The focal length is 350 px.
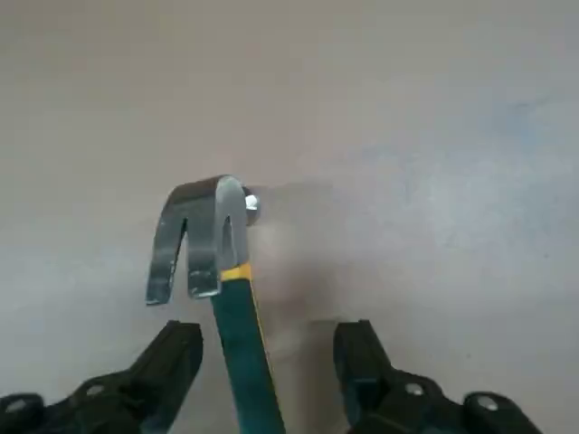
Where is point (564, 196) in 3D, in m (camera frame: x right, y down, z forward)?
(0.146, -0.013, 0.185)

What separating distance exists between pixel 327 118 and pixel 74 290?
7.30 inches

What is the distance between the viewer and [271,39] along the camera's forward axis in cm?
21.5

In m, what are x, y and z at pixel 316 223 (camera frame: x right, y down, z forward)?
(0.014, 0.002, 0.200)

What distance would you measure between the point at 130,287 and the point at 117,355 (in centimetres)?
4.1

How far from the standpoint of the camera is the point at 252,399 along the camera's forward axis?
12.7cm

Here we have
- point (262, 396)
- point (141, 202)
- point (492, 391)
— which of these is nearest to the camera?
point (262, 396)

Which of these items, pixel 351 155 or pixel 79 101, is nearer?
pixel 351 155

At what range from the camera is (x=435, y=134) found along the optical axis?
0.197 metres

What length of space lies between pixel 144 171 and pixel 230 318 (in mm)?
127

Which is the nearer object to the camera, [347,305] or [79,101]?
[347,305]

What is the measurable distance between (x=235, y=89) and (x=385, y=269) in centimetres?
14.0

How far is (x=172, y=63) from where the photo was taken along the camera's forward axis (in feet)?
0.726

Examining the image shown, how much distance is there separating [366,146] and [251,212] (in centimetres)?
7.7

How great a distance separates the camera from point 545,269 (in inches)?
7.19

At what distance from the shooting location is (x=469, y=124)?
0.641ft

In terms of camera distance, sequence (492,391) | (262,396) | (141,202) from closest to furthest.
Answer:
(262,396) < (492,391) < (141,202)

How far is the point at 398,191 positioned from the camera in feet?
0.643

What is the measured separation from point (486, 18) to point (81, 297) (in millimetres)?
292

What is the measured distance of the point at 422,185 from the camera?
0.195 metres

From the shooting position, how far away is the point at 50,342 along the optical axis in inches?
8.34

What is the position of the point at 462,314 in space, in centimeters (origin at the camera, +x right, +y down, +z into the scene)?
(9.1, 5.0, 18.5)
